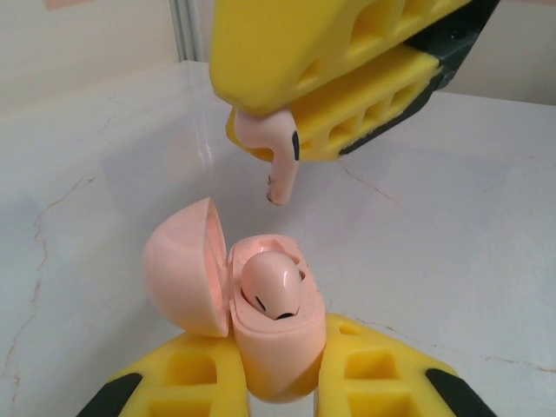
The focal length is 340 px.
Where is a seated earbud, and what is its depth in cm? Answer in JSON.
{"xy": [272, 291], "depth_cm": 6.9}
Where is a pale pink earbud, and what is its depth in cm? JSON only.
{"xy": [279, 162], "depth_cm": 8.2}
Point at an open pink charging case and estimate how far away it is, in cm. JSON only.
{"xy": [276, 347], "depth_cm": 6.6}
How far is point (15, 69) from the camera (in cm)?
46.2
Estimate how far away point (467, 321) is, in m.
0.188
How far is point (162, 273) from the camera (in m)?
0.066
